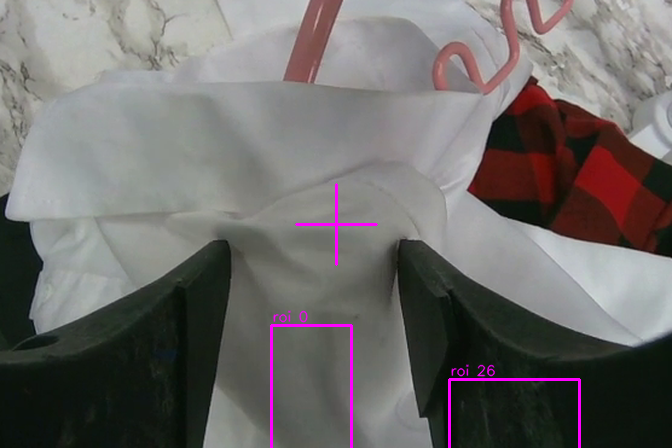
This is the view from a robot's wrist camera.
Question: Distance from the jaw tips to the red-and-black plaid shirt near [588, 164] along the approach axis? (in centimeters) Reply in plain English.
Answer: Only counting the approach direction, the red-and-black plaid shirt near [588, 164] is forward of the fingertip plane by 8.9cm.

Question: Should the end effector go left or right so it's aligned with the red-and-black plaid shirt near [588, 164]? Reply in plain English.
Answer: In this image, the red-and-black plaid shirt near [588, 164] sits on the gripper's right.

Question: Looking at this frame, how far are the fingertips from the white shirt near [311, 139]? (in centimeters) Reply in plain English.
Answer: From the end effector fingertips to the white shirt near [311, 139] it is 4.0cm.

